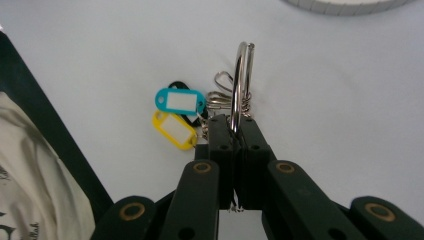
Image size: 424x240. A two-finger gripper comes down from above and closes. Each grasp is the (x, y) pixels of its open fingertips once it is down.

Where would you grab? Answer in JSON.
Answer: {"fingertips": [[158, 140], [205, 84]]}

